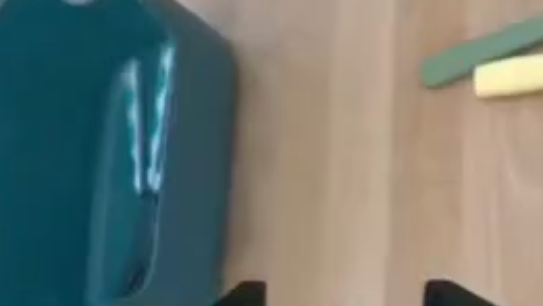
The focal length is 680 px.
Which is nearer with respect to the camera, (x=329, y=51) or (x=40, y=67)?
(x=329, y=51)

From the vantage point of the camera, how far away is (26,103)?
549 mm

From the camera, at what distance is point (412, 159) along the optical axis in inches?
15.78

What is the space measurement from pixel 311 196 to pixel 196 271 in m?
0.091

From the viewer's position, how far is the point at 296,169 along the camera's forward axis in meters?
0.458

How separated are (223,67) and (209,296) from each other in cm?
16.3

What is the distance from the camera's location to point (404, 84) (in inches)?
16.41

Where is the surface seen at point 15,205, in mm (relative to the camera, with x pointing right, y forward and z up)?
(-201, 532, -41)

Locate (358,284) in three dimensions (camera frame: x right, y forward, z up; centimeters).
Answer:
(5.3, 40.4, -8.0)

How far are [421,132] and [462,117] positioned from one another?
0.027 m

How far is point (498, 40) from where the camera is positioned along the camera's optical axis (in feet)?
1.242

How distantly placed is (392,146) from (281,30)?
0.137 metres

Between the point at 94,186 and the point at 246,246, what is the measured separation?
18.0 centimetres

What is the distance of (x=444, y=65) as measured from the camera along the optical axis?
1.310ft

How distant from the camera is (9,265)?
0.519 meters

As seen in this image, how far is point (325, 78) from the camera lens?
1.508 feet

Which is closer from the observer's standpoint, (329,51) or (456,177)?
(456,177)

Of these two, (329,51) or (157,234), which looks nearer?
(157,234)

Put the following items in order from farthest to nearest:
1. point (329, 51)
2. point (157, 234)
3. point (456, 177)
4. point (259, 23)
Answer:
point (259, 23) > point (329, 51) > point (157, 234) > point (456, 177)

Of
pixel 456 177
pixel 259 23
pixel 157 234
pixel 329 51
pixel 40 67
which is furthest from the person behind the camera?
pixel 40 67

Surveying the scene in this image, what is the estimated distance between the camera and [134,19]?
53.7 centimetres

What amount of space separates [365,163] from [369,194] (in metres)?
0.020

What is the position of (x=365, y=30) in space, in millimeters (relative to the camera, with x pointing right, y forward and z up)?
(61, 446, 79)
